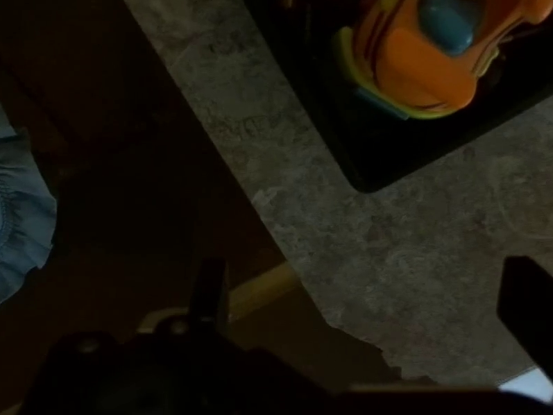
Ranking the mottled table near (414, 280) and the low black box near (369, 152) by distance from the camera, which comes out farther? The mottled table.
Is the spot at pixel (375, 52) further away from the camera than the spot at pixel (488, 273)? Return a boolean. False
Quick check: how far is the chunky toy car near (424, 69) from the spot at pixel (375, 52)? 23 mm.
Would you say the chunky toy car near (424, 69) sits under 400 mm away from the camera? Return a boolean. True
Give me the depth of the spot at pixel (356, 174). 286 mm.
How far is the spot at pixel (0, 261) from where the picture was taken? 459 mm.
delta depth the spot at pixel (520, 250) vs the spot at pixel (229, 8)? 66 mm.
